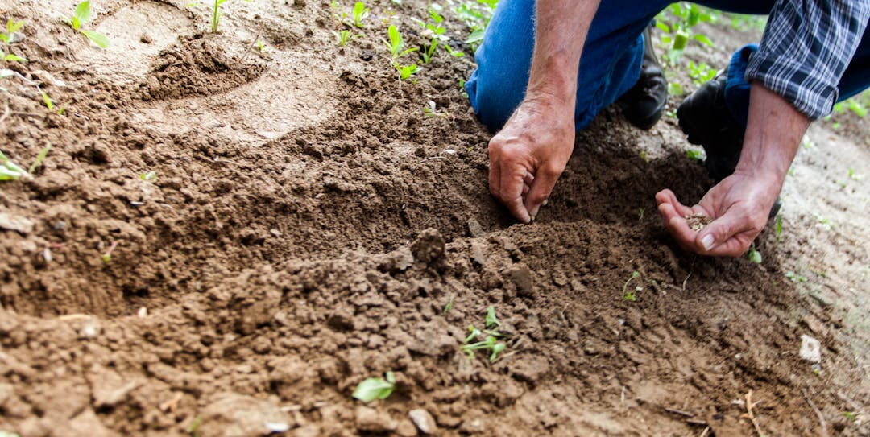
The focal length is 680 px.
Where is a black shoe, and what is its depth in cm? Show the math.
Location: (715, 129)
Edge pixels: (698, 88), (769, 216)
Size in the image = sqrt((769 - 698)^2 + (216 - 88)^2) = 146 px
Real size: about 16.0 cm
Distance = focal length * real size / size in the image = 680 * 16.0 / 146 = 74.5 cm
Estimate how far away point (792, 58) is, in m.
0.618
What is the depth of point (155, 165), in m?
0.506
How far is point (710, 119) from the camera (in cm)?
75.1
